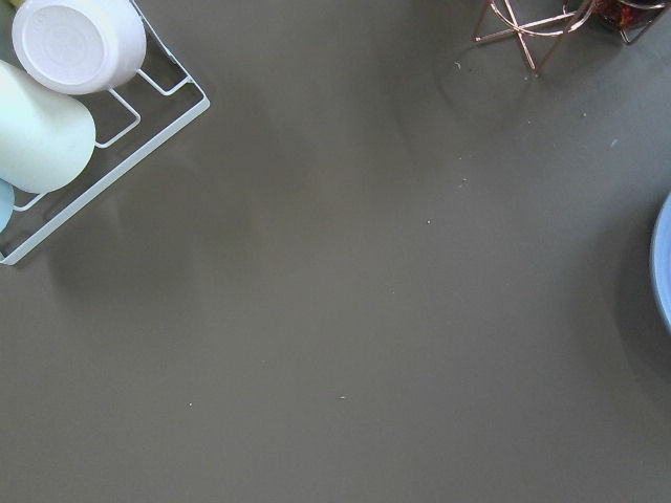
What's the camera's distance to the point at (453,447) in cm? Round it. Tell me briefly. Approximately 39 cm.
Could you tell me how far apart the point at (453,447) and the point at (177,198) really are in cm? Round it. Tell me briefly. Just about 31 cm.
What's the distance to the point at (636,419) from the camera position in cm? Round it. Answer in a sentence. It's 38 cm away.
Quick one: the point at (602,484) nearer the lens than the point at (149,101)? yes
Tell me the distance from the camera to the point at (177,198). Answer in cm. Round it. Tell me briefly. Somewhere near 43 cm.
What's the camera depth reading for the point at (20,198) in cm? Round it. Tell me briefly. 43 cm, roughly.
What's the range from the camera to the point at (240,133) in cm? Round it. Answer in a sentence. I'd estimate 43 cm.
